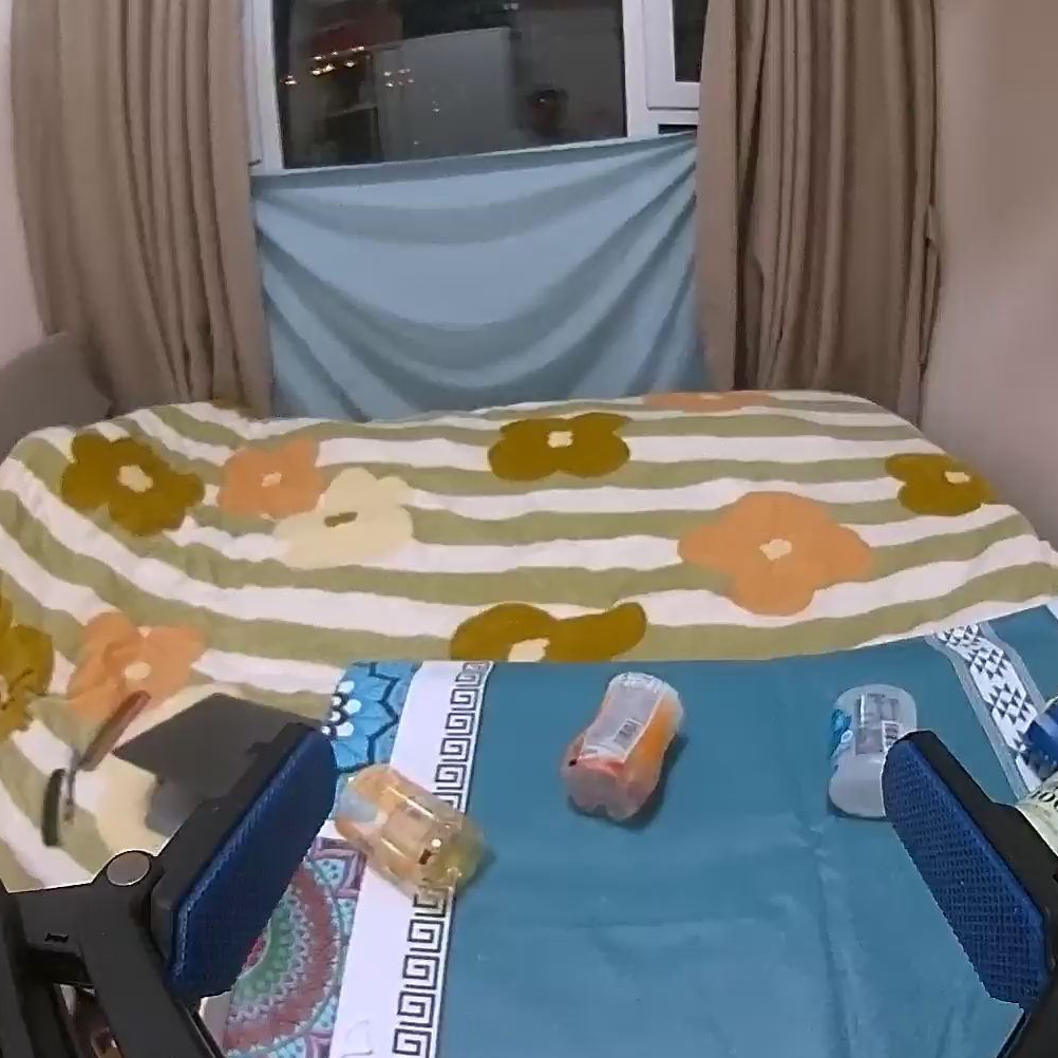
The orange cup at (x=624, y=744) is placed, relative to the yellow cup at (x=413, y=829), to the right in this shot.
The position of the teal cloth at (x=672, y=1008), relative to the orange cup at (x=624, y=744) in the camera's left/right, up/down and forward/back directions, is 0.03 m to the right, 0.13 m down and 0.09 m back.
